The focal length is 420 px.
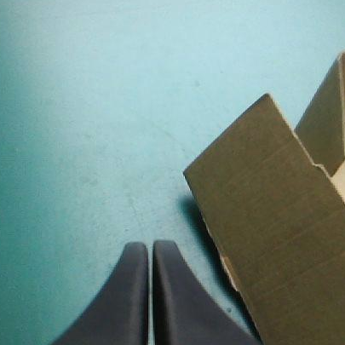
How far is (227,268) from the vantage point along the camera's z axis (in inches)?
12.18

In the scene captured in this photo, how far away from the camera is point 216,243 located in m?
0.313

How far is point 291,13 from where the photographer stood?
54.3cm

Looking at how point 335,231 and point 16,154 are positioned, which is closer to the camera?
point 335,231

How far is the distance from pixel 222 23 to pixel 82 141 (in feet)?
0.817

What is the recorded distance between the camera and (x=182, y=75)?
1.513 ft

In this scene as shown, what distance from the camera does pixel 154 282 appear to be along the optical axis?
0.102 m

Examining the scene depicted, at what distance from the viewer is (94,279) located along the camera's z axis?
0.318 m

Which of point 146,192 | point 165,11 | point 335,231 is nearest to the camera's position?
point 335,231

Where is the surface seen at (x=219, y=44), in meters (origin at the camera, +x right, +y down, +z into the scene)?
(0.055, -0.151, 0.497)

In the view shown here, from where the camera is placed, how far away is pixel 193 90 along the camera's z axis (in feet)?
1.469

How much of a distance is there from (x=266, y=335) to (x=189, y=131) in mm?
198

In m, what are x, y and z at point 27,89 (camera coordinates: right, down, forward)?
(-0.152, -0.088, 0.432)

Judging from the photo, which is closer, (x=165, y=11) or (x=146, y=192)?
(x=146, y=192)

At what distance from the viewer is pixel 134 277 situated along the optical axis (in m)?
0.094

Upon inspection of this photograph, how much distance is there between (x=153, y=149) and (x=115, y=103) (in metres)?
0.072

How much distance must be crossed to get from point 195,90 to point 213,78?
0.093 feet
